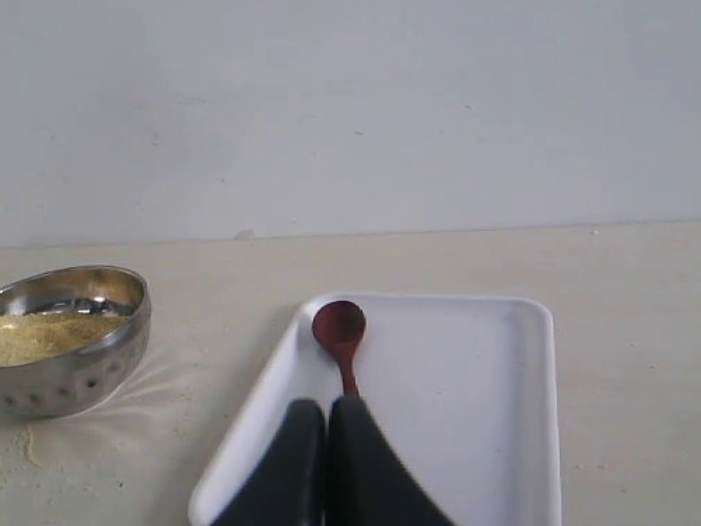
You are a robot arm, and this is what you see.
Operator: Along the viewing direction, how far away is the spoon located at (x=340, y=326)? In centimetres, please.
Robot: About 53.1 centimeters.
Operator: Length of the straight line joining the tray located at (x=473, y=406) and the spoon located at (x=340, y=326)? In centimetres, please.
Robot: About 12.7 centimeters.
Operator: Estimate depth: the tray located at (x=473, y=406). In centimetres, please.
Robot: About 45.0 centimeters.
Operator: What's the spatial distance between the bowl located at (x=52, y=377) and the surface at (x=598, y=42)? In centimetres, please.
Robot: About 49.6 centimeters.
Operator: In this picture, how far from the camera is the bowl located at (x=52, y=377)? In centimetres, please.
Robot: About 43.3 centimeters.
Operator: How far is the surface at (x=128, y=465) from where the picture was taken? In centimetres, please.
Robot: About 43.4 centimeters.
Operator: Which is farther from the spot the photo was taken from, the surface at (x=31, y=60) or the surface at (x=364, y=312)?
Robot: The surface at (x=31, y=60).
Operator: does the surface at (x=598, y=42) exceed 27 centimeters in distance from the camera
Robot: Yes.
